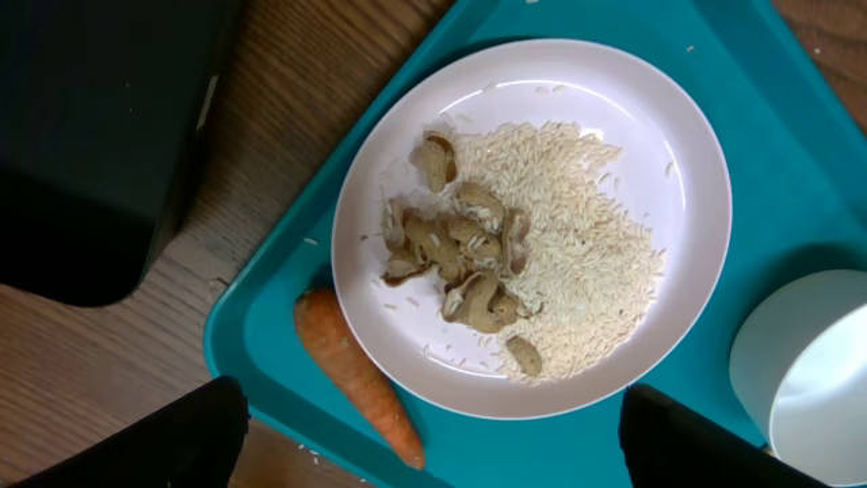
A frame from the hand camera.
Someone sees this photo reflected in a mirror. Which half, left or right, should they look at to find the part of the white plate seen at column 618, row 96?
left
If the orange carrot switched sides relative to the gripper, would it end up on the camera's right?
yes
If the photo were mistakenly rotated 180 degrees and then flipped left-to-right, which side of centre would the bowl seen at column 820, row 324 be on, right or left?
right
